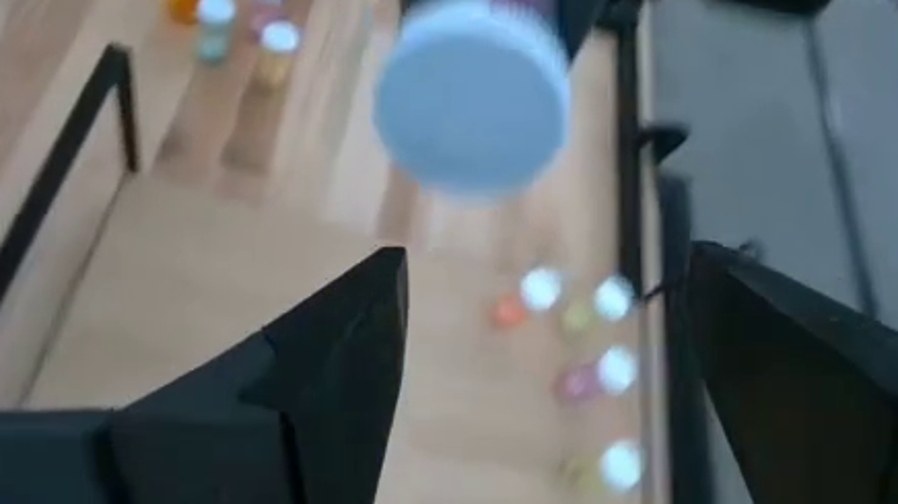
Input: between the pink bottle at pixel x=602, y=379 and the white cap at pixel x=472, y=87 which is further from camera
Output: The pink bottle.
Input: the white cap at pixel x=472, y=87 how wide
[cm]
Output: 2.5 cm.
